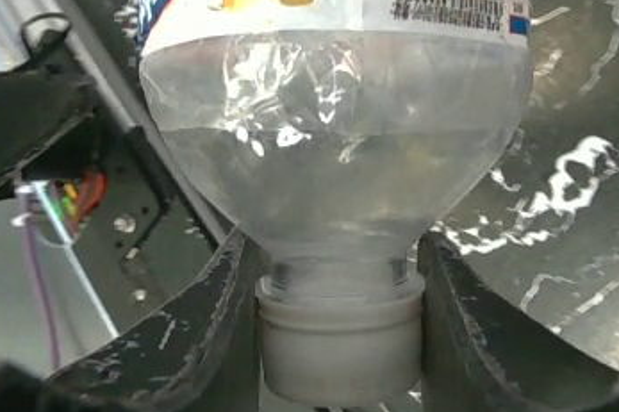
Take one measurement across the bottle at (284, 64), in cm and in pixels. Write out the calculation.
Actual size: about 6.5 cm
Edge pixels: (141, 64), (530, 64)
Apparent size = 530 - 141 = 389 px
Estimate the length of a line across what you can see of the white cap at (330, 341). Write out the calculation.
Actual size: about 2.7 cm
Edge pixels: (261, 344), (419, 338)
Apparent size = sqrt((419 - 261)^2 + (344 - 338)^2) = 158 px
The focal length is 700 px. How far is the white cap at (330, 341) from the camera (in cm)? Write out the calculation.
Distance from the camera = focal length * actual size / apparent size = 700 * 2.7 / 158 = 12.0 cm
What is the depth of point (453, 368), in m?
0.096
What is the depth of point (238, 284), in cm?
10.9
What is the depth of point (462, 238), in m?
0.391
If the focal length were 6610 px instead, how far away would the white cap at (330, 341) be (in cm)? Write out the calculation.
Distance from the camera = focal length * actual size / apparent size = 6610 * 2.7 / 158 = 113.0 cm
